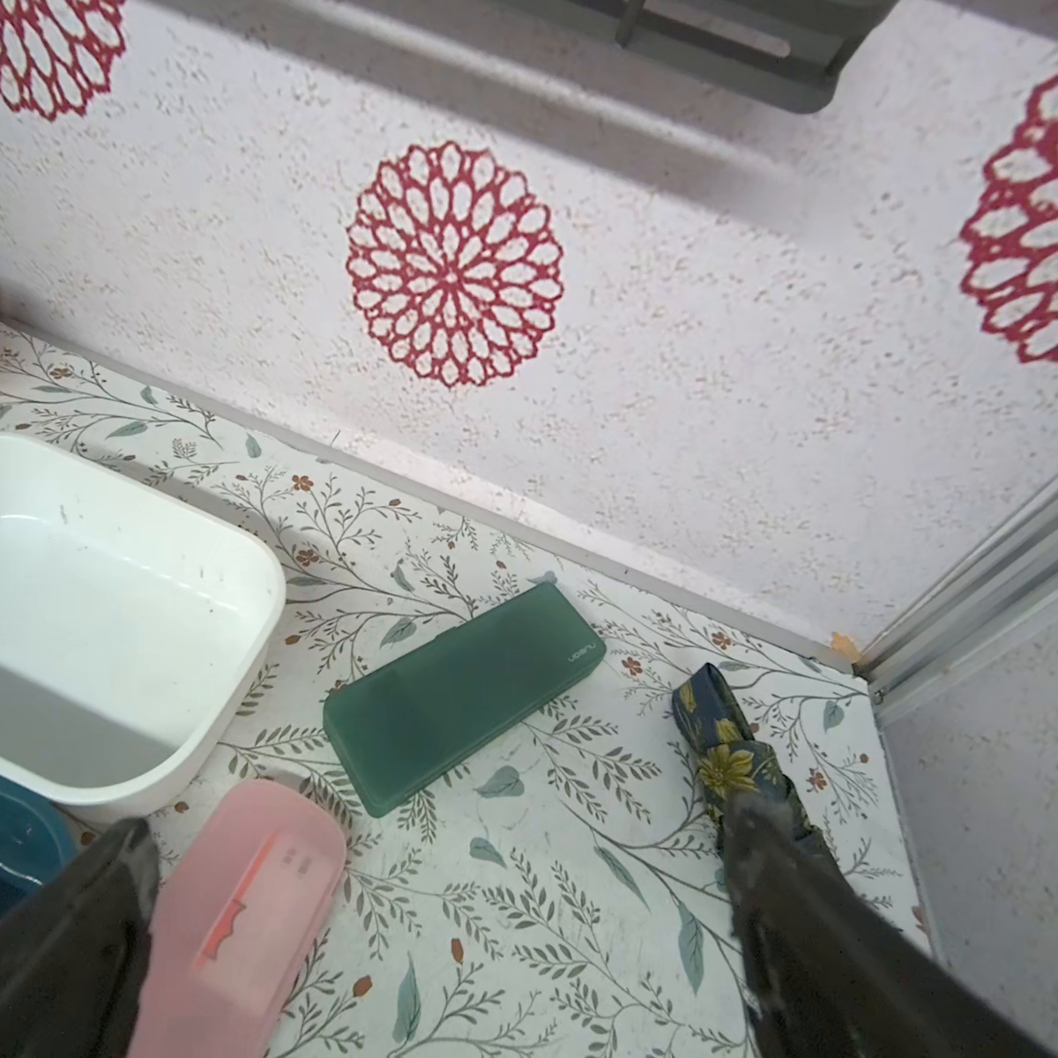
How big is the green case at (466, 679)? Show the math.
Actual span: about 19.4 cm
Opposite edges: (344, 764), (572, 607)
Span in the image = sqrt((572 - 344)^2 + (764 - 607)^2) = 277 px
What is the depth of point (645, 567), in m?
0.549
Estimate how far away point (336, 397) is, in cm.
54.8
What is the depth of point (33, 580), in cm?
38.9
